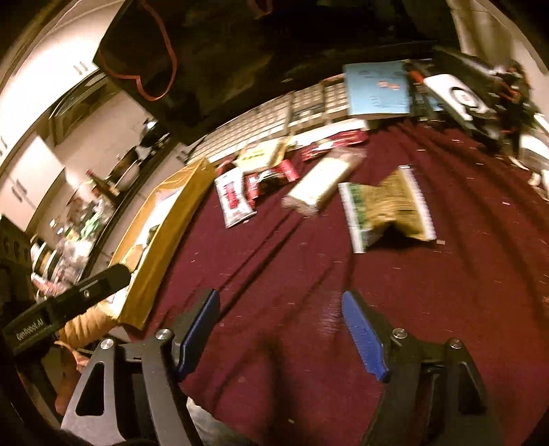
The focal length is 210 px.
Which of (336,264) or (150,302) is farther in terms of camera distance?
(150,302)

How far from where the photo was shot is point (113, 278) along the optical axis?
11.6cm

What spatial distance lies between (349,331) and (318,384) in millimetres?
39

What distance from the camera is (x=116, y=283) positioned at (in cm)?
11.6

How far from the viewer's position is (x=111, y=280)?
4.47 inches

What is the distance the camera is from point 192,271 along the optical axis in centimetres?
24.3

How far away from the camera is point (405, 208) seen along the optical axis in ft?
0.401

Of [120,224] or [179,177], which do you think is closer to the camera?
[179,177]

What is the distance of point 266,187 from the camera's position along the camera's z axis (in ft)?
0.814

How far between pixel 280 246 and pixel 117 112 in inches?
74.86

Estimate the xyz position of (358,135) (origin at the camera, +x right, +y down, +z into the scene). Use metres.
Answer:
(0.095, -0.120, 0.223)

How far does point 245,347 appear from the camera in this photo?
0.148 m

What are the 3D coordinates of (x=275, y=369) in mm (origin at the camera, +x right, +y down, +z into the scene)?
(-3, 92, 126)

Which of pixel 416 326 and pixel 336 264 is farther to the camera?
pixel 336 264

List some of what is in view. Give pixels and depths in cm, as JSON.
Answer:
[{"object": "green-gold packet", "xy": [388, 206], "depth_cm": 12.7}, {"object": "tray", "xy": [172, 226], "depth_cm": 28.5}]

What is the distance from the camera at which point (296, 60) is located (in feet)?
0.956

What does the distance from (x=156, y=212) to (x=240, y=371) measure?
463mm

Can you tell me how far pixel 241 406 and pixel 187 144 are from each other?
0.619 meters
